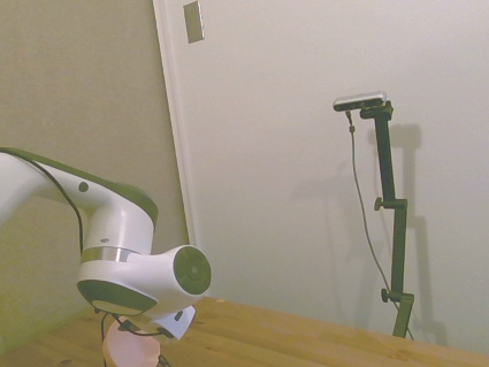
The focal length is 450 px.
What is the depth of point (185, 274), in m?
0.603
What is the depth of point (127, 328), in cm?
85.9
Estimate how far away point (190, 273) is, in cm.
60.9
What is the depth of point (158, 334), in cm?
79.4
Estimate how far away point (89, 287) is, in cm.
59.0
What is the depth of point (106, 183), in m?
0.622
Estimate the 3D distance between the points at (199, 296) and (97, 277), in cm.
14.0
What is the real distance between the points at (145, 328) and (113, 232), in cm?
25.3
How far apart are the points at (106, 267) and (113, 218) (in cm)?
7.3
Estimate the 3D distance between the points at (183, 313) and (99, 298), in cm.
19.4
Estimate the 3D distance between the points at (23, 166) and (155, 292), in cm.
22.9
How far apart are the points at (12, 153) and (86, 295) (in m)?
0.202
